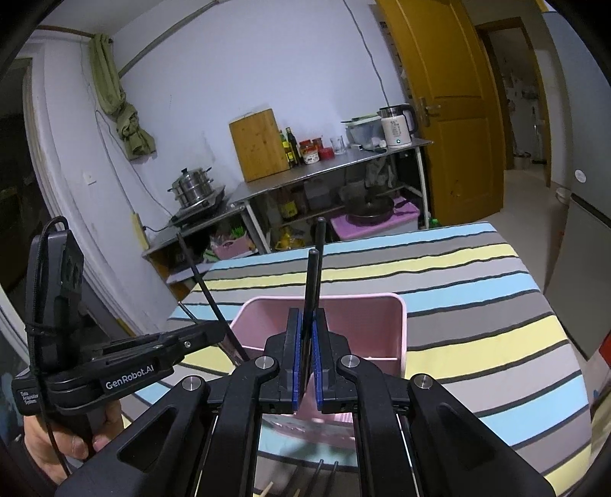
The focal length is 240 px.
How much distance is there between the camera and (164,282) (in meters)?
1.359

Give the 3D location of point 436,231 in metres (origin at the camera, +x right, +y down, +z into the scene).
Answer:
(0.290, -0.054, 0.457)

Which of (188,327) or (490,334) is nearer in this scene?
(188,327)

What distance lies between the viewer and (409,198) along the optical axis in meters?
1.401

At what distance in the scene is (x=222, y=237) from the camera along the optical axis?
1.299 metres

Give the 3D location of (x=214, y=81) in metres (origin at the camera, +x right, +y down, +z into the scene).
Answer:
(-0.610, -1.182, 1.179)

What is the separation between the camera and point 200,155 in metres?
1.425

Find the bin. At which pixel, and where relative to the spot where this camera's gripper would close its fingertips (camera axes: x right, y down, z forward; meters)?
(355, 317), offset (0.043, 0.016, 0.064)

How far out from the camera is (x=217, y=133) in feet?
4.503

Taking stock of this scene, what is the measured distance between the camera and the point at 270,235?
1.512 metres

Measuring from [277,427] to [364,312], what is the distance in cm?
17.3

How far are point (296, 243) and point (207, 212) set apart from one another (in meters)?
0.652

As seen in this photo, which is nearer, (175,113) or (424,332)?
(424,332)

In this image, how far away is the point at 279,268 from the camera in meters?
0.534

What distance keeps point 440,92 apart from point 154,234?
2.090 metres

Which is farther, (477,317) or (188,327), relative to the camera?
(477,317)

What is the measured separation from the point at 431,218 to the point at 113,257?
200.1 cm

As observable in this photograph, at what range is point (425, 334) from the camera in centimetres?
26.6
